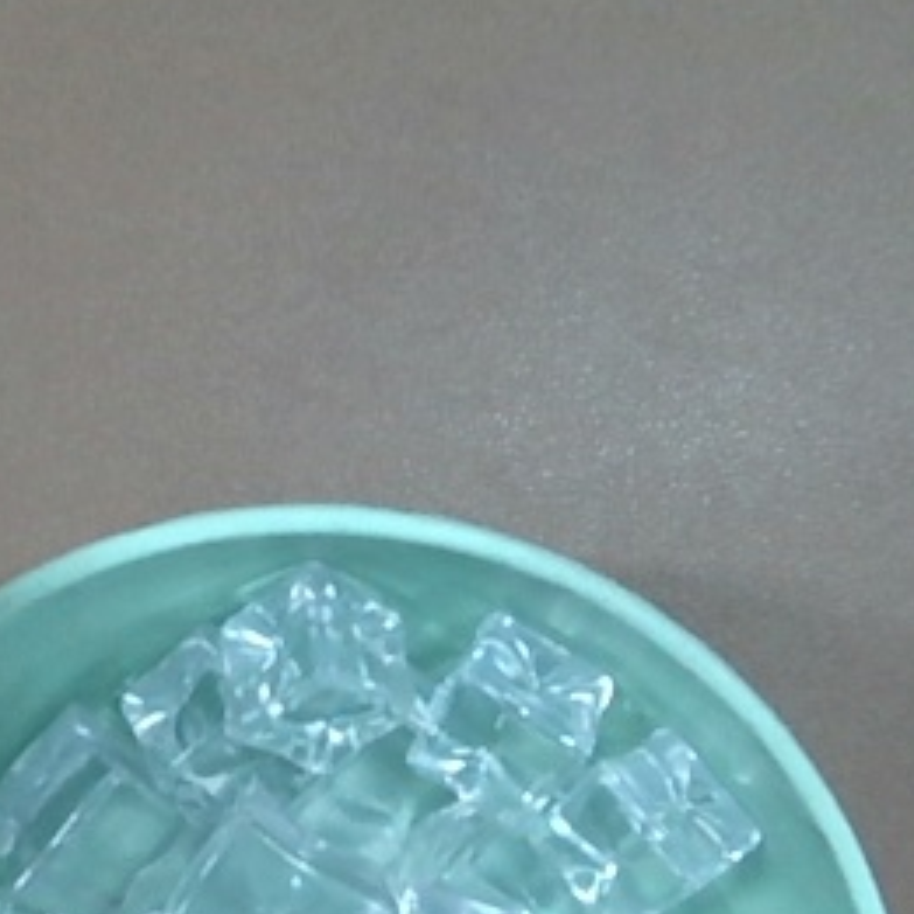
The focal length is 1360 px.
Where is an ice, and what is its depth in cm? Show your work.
Pixel: (320, 681)
Opposite edges: (222, 667), (407, 667)
Apparent size = 407 - 222 = 185 px
Actual size ~ 2.4 cm
Depth = focal length * actual size / apparent size = 1360 * 2.4 / 185 = 17.6 cm
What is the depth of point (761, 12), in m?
0.195
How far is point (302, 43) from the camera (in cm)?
19.6
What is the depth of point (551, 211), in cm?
19.7
